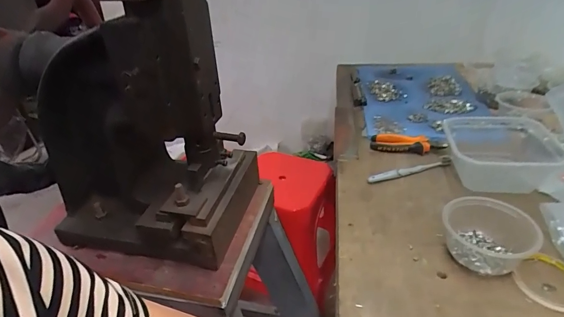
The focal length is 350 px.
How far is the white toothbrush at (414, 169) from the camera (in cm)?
68.1
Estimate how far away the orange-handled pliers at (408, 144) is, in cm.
75.3
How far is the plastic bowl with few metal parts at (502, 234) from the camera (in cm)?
48.7
